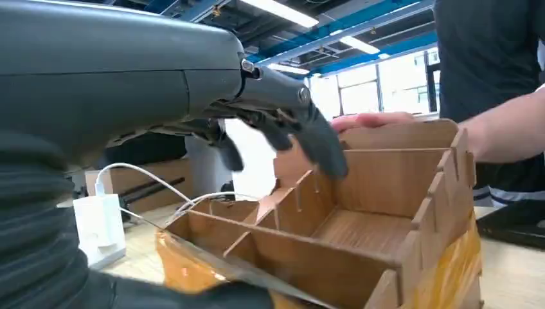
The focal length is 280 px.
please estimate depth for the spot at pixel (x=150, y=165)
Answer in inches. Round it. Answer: 29 inches
